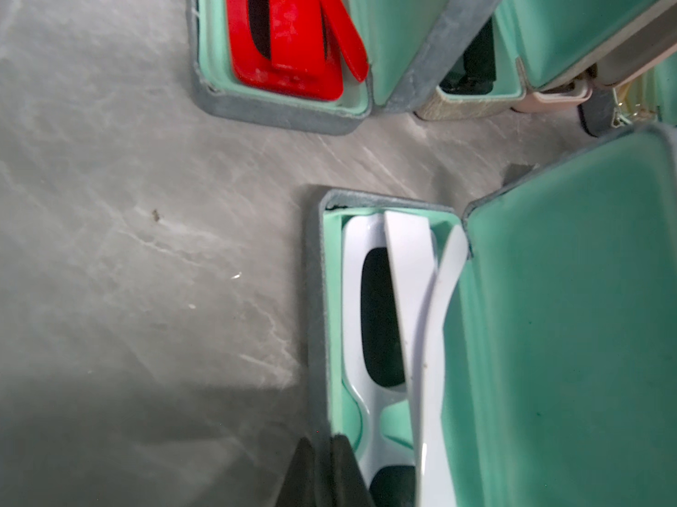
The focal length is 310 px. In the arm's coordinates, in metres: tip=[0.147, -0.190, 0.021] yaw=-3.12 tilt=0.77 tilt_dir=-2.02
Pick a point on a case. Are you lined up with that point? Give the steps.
Case: at (416, 35)
Spot straight below the gripper: (331, 448)
Gap right in the picture ≈ 0.010 m
Gap up in the picture ≈ 0.112 m
Picture right, in the arm's axes = (cos(yaw), sin(yaw)) = (cos(-3.12), sin(-3.12)) = (-1.000, -0.022)
Picture up, in the arm's axes = (-sin(yaw), cos(yaw)) = (0.022, -1.000)
Move = gap right × picture right + gap up × picture up = 0.010 × (-1.000, -0.022) + 0.112 × (0.022, -1.000) = (-0.008, -0.112) m
Goal = tip + move = (0.147, -0.190) + (-0.008, -0.112) = (0.139, -0.302) m
Length of the move = √((-0.008)² + (-0.112)²) = 0.112 m
Lined up (within 0.02 m)? 0.112 ≥ 0.02, so no
